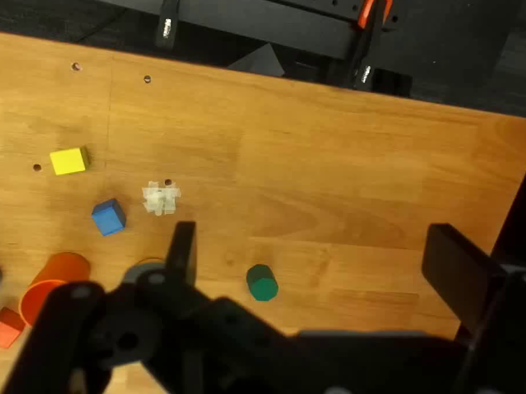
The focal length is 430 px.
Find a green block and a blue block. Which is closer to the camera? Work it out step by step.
Green block: pixel (261, 282), depth ≈ 58.1 cm
Blue block: pixel (110, 216), depth ≈ 52.7 cm
Comparison: 52.7 < 58.1
Closer to the camera: blue block
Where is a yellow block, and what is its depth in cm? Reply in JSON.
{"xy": [69, 161], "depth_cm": 49.7}
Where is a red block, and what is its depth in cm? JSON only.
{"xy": [4, 328], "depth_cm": 56.5}
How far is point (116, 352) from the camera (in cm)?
11.3
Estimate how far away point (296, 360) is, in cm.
7.7
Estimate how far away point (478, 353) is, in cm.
7.9
